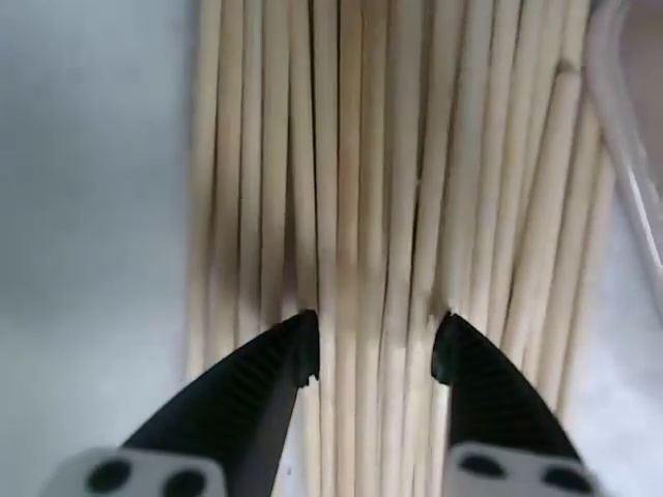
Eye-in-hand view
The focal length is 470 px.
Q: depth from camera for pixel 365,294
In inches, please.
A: 5 in.
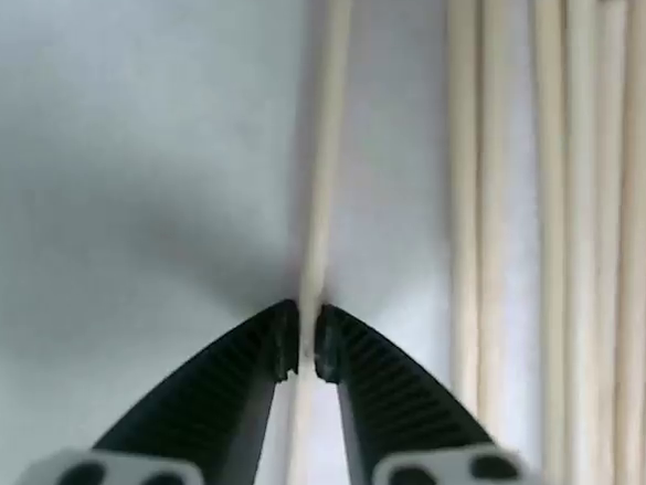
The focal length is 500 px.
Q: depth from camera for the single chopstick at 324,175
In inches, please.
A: 5 in.
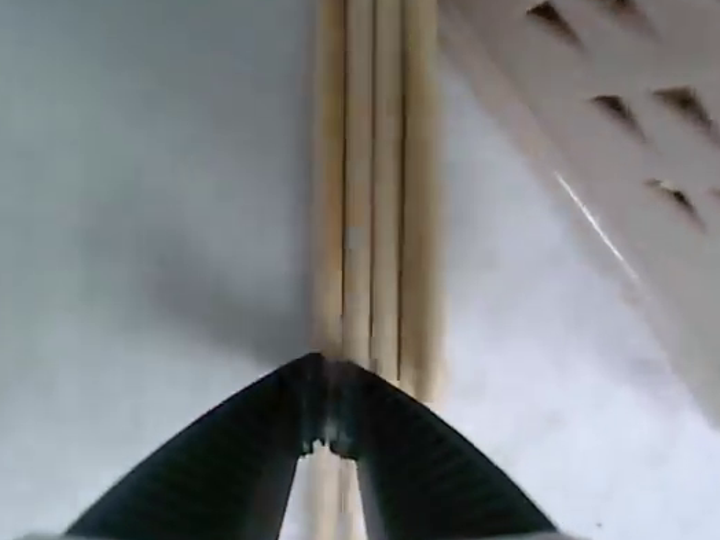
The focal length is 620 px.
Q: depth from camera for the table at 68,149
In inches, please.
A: 5 in.
